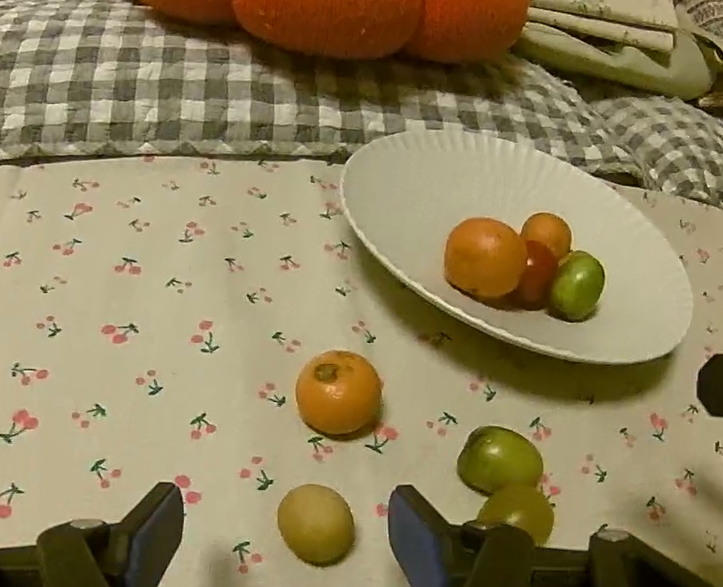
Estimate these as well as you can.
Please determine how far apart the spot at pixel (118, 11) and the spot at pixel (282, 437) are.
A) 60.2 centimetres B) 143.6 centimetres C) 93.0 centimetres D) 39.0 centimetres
D
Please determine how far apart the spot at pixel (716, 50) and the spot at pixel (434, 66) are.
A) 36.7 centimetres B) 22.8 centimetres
A
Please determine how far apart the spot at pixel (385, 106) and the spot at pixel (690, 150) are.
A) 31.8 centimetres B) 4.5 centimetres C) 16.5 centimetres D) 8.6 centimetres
A
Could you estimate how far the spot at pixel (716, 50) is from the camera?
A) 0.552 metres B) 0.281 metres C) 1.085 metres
A
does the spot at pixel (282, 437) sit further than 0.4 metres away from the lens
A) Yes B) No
B
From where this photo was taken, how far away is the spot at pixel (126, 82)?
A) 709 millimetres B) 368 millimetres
B
